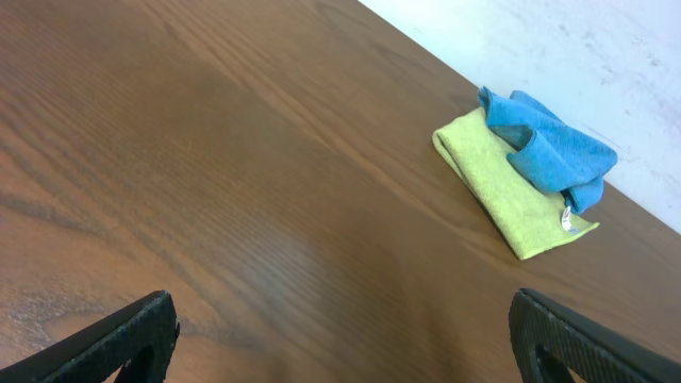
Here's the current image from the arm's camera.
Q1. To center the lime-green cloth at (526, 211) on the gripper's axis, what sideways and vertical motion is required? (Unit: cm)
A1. right 20.9 / down 11.0

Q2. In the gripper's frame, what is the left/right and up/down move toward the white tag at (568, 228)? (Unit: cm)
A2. right 27.8 / down 14.3

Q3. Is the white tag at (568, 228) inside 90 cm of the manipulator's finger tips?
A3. Yes.

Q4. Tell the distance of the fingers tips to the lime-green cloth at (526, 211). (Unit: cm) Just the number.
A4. 35.8

